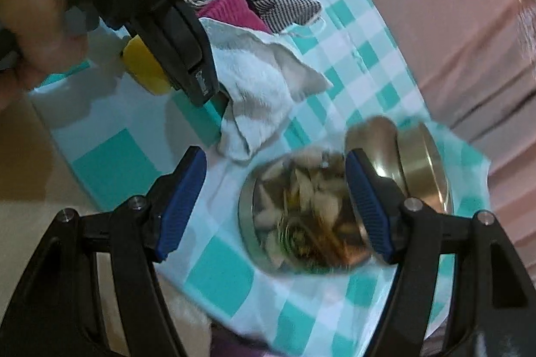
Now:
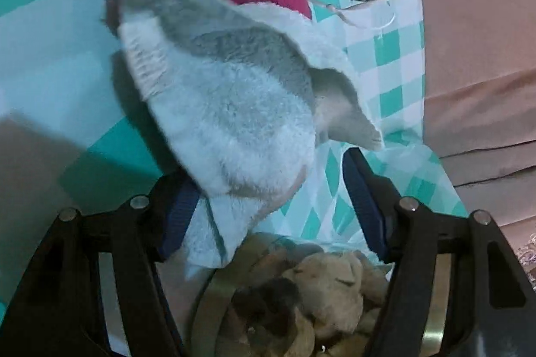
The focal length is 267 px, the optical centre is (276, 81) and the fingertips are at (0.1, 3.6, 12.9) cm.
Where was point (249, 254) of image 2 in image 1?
[267, 159]
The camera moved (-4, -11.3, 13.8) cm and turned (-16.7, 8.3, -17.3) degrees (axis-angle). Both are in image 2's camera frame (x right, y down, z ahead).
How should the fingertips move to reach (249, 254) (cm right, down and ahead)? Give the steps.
In image 1: (267, 159)
Lens distortion: too large to triangulate
Depth ≈ 14.1 cm
Right of the camera ≈ -1.7 cm
Down from the camera ≈ 10.8 cm
Offset = (right, down, depth) - fingertips = (-1.7, 10.8, 14.1) - (0.1, 3.6, 12.9) = (-1.8, 7.2, 1.2) cm
If I closed now, would that point be between the fingertips? no
